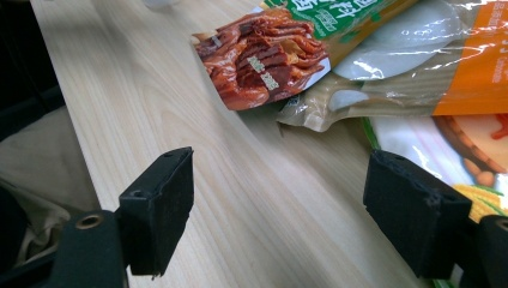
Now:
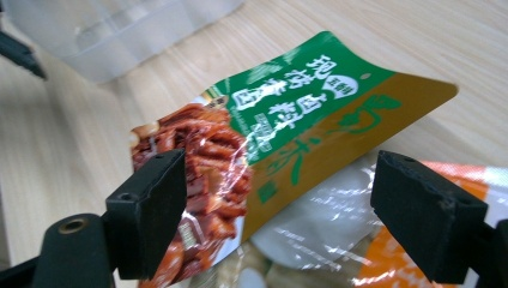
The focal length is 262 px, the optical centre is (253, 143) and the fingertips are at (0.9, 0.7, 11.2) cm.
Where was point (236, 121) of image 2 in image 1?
[298, 16]
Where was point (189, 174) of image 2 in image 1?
[262, 46]
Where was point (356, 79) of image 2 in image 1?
out of view
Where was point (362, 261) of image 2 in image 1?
[462, 48]
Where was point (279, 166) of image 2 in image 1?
[355, 23]
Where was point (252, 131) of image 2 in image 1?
[316, 18]
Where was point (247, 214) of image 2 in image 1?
[330, 54]
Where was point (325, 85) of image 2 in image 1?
out of view
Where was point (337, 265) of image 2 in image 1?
[436, 58]
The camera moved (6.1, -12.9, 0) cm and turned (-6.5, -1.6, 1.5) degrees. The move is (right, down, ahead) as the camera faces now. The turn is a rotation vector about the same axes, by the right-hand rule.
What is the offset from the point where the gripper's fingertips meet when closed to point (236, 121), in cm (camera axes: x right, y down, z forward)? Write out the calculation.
In image 1: (298, 16)
Lens distortion: small
With the camera's turn undone = (298, 16) rotated by (6.5, 1.6, -1.5) degrees = (305, -25)
Disparity in y = -25 - 121 = -146 px
Pixels from centre = -25 - 143 = -168 px
Depth = (focal length × move down - pixels from centre × move ahead) / disparity = (262 × (-12.9) - (-168) × 0) / (-146) = (-3379.8 - 0) / (-146) = -3379.8 / (-146) = 23.1 cm
Right of the camera = (x - centre x) × depth / focal length = (236 - 253) × 23.1 / 262 = -1.5 cm
Down from the camera = (y - centre y) × depth / focal length = (121 - 143) × 23.1 / 262 = -1.9 cm
From the fingertips = (right, down, depth) - fingertips = (-1.5, -1.9, 23.1) - (0.9, 0.7, 11.2) = (-2.4, -2.6, 11.9) cm
Is that point where the fingertips would close? no
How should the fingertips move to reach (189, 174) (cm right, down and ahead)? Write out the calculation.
In image 1: (262, 46)
Lens distortion: small
With the camera's turn undone = (262, 46) rotated by (6.5, 1.6, -1.5) degrees = (267, 10)
Disparity in y = 10 - 174 = -164 px
Pixels from centre = 10 - 143 = -133 px
Depth = (focal length × move down - pixels from centre × move ahead) / disparity = (262 × (-12.9) - (-133) × 0) / (-164) = (-3379.8 - 0) / (-164) = -3379.8 / (-164) = 20.6 cm
Right of the camera = (x - centre x) × depth / focal length = (189 - 253) × 20.6 / 262 = -5.0 cm
Down from the camera = (y - centre y) × depth / focal length = (174 - 143) × 20.6 / 262 = 2.4 cm
From the fingertips = (right, down, depth) - fingertips = (-5.0, 2.4, 20.6) - (0.9, 0.7, 11.2) = (-5.9, 1.7, 9.4) cm
Is that point where the fingertips would close? no
